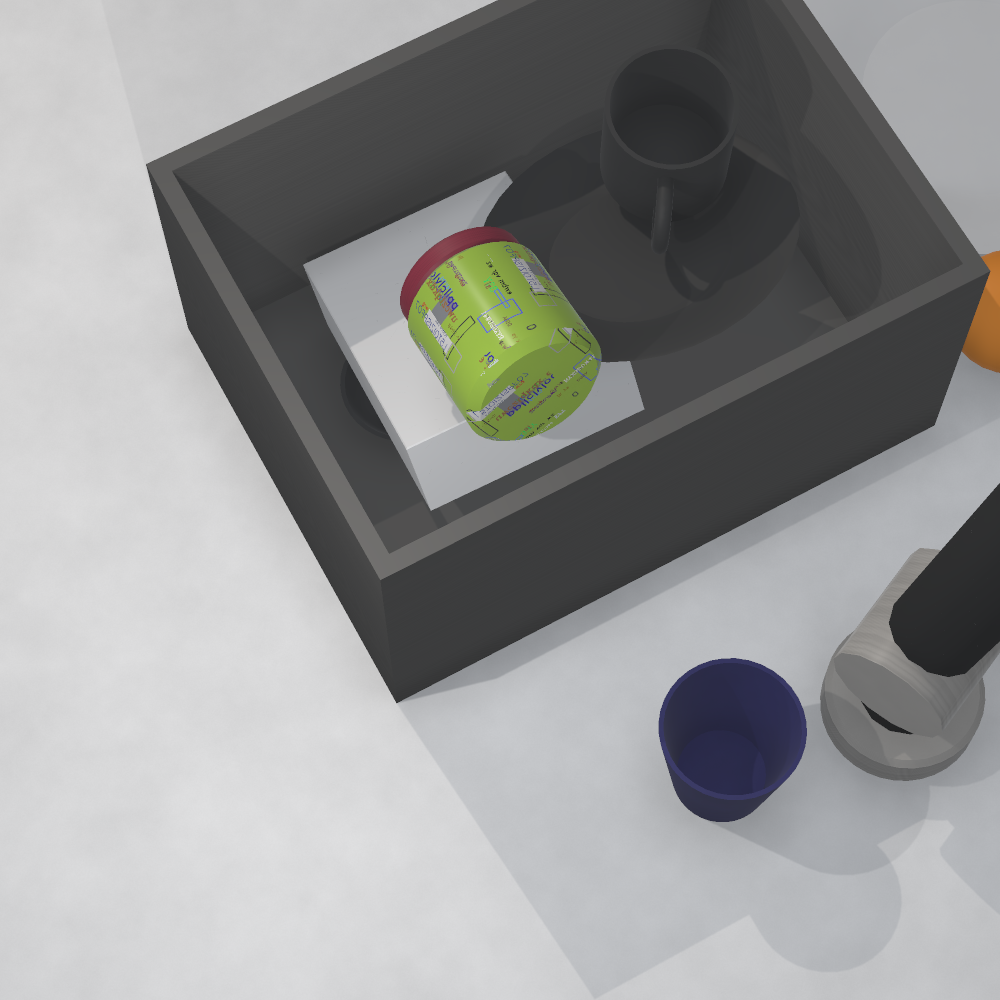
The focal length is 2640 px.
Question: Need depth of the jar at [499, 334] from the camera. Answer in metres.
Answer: 1.49

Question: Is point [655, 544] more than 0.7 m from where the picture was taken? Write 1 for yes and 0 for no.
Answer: 1

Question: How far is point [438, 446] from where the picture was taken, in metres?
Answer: 1.58

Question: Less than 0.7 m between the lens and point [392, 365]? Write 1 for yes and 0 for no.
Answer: 0

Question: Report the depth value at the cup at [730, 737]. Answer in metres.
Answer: 1.65

